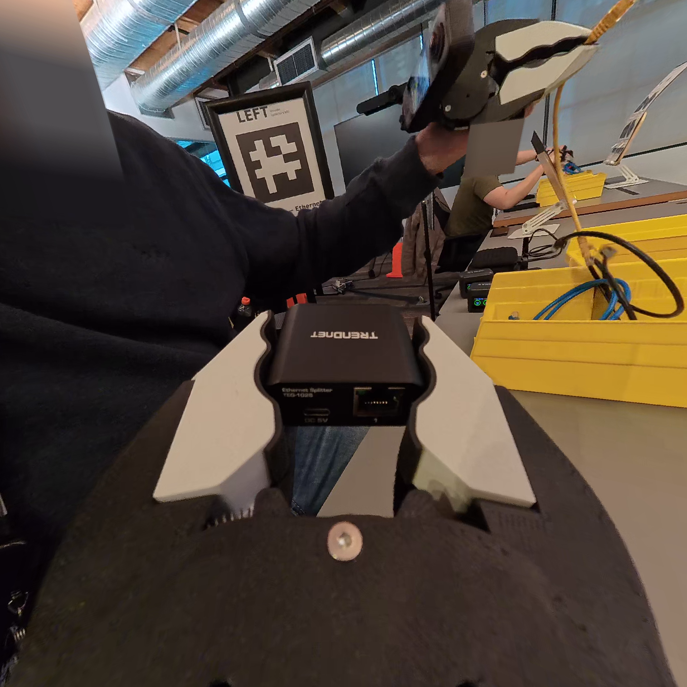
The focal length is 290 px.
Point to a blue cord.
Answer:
[569, 297]

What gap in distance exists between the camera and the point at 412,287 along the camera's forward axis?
10.422ft

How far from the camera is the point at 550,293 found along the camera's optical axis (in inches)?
18.19

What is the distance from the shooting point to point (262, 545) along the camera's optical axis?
0.160 feet

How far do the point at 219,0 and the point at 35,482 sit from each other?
5.031 metres

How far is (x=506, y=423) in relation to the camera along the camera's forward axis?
0.077 metres

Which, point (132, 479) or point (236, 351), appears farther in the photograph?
point (236, 351)

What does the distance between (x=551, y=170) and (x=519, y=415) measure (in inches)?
54.44

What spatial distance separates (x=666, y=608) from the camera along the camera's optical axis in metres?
0.175

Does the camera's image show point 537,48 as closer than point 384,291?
Yes

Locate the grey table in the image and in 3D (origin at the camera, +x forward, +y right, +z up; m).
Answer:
(602, 464), at (0.261, 0.234, -0.110)

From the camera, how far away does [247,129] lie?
66.7 centimetres

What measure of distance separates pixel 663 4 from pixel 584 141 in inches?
45.97

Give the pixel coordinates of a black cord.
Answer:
[661, 275]

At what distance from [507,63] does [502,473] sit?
41.6cm

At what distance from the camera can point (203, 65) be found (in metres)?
3.345

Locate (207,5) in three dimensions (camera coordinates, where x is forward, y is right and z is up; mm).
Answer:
(3194, -1509, 3745)

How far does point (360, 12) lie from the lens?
12.036 ft

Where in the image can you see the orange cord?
(563, 178)

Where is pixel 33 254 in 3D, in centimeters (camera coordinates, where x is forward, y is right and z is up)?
(22.8, -24.6, 7.1)

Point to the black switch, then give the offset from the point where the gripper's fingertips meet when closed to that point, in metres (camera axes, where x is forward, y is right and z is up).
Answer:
[342, 356], offset (-0.054, -0.001, -0.019)

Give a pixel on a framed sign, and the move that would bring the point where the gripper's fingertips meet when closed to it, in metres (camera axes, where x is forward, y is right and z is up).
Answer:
[275, 149], offset (0.541, -0.165, 0.454)

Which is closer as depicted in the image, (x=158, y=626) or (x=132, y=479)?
(x=158, y=626)
